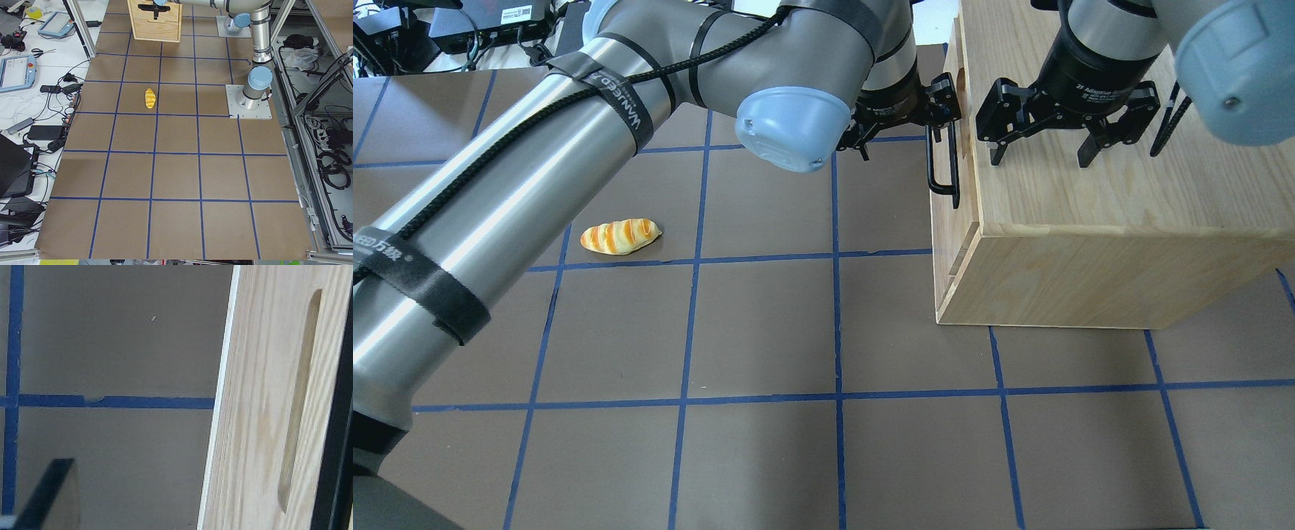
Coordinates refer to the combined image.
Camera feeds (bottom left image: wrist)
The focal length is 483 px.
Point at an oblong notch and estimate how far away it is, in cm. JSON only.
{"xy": [300, 398], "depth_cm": 25.8}
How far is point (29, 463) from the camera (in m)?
0.384
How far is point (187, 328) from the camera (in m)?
0.398
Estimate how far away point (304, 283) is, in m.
0.266
